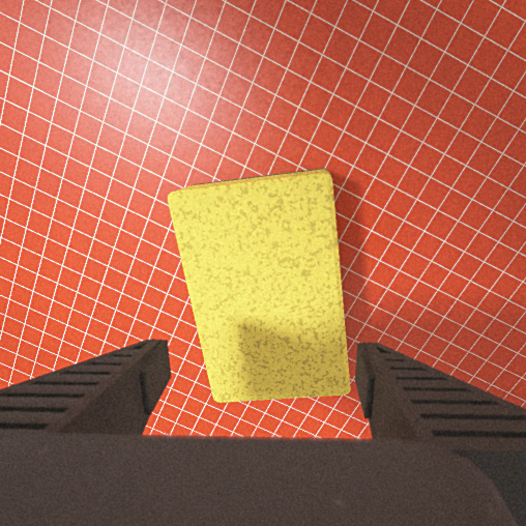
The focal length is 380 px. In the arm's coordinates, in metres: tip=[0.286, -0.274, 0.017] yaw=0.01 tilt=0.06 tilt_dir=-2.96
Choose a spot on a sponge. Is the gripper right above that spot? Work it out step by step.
Sponge: pixel (265, 284)
Spot straight below the gripper: (275, 307)
Gap right in the picture ~ -0.005 m
Gap up in the picture ~ 0.011 m
Picture right, in the arm's axes = (cos(yaw), sin(yaw)) = (cos(0.01), sin(0.01)) = (1.000, 0.010)
Picture up, in the arm's axes = (-sin(yaw), cos(yaw)) = (-0.010, 1.000)
Move = gap right * picture right + gap up * picture up = -0.005 * (1.000, 0.010) + 0.011 * (-0.010, 1.000) = (-0.005, 0.011) m
Target = tip + move = (0.286, -0.274) + (-0.005, 0.011) = (0.281, -0.263) m
Length of the move = sqrt((-0.005)**2 + 0.011**2) = 0.012 m
Lined up (within 0.02 m)? 0.012 < 0.02, so yes
